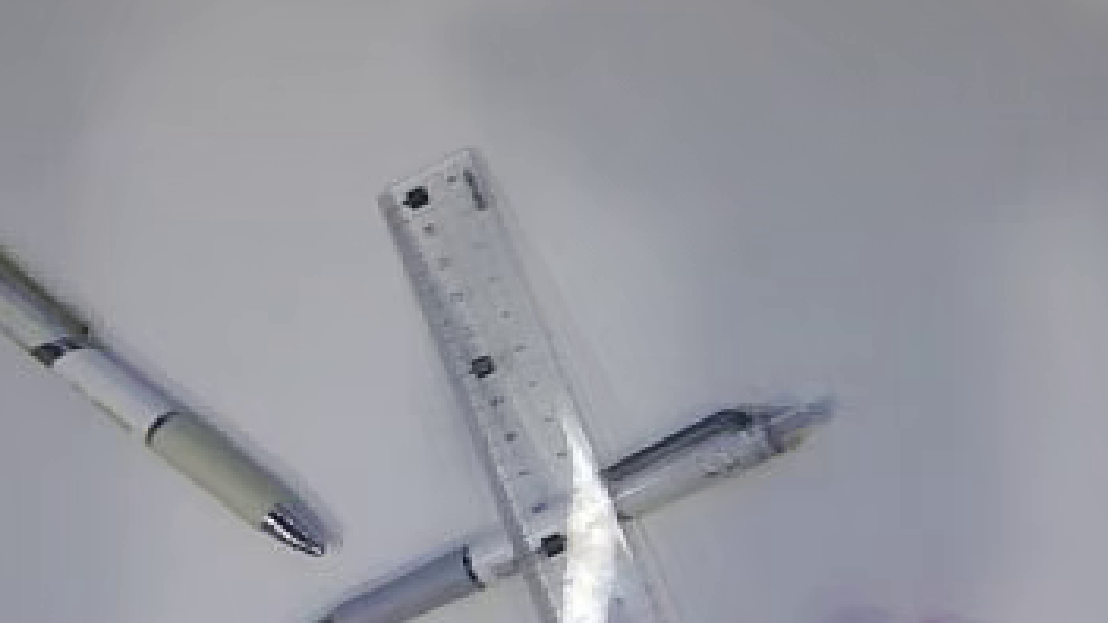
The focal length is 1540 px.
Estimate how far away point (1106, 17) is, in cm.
37.9
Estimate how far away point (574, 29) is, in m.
0.402
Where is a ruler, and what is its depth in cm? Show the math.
Pixel: (593, 593)
Edges: (490, 473), (590, 435)
Span in pixels = sqrt((590 - 490)^2 + (473 - 435)^2) = 107 px
Physical span: about 2.8 cm
Depth = focal length * physical span / span in pixels = 1540 * 2.8 / 107 = 40.3 cm
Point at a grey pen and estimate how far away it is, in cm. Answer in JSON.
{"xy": [731, 442], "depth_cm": 38.1}
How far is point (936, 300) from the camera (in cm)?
38.2
